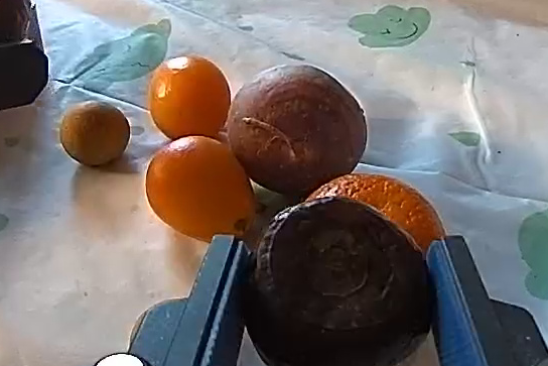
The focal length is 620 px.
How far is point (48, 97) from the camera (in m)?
0.277
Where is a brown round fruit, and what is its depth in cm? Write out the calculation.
Location: (296, 129)
Endpoints: (240, 164), (351, 92)
Apparent size = sqrt((351 - 240)^2 + (164 - 92)^2) = 132 px
Physical size: about 4.5 cm
Depth = focal length * physical size / apparent size = 620 * 4.5 / 132 = 21.1 cm
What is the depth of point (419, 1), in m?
0.383
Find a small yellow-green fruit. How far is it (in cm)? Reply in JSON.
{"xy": [95, 134], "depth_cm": 23.0}
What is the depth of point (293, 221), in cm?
11.5
